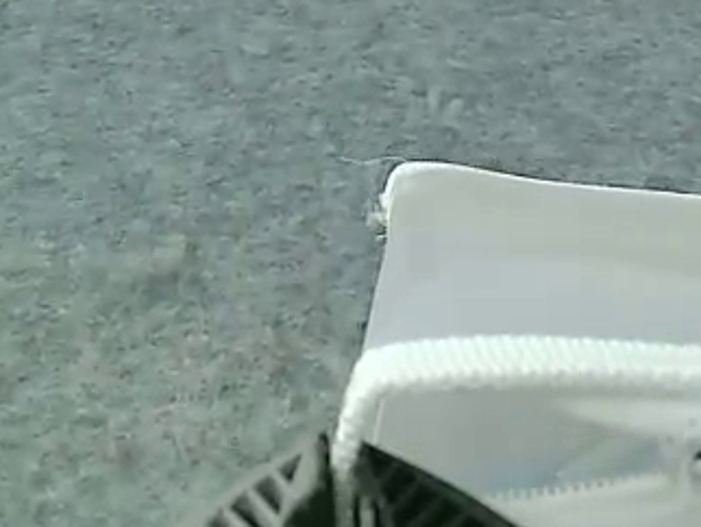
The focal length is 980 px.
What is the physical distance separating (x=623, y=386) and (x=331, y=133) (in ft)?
0.638

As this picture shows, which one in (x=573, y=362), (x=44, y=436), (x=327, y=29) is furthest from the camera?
(x=327, y=29)

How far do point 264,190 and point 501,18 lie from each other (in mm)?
112

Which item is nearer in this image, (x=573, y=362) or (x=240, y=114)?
(x=573, y=362)

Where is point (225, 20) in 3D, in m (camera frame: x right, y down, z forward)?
(-0.044, -0.086, 0.359)

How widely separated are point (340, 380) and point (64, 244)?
0.315ft

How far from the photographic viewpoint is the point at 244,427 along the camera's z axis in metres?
0.248

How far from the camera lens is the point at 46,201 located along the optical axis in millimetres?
307

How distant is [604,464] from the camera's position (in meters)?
0.142

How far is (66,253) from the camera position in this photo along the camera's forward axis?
293 millimetres

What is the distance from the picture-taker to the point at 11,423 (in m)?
0.256

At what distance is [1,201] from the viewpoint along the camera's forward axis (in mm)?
309

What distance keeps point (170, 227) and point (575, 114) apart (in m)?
0.131

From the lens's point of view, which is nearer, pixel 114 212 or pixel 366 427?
pixel 366 427

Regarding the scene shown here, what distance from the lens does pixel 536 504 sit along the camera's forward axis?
0.450ft

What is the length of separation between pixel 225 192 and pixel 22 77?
0.310 feet

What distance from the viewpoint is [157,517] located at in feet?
0.765

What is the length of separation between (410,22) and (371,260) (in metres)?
0.110

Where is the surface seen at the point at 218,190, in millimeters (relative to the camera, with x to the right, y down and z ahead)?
(-40, -22, 304)

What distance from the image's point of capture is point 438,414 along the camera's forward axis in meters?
0.139

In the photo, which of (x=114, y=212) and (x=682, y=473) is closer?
(x=682, y=473)

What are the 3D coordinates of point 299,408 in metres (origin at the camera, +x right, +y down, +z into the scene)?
(-0.013, 0.037, 0.251)

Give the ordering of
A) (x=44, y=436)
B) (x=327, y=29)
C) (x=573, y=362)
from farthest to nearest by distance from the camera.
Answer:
(x=327, y=29)
(x=44, y=436)
(x=573, y=362)
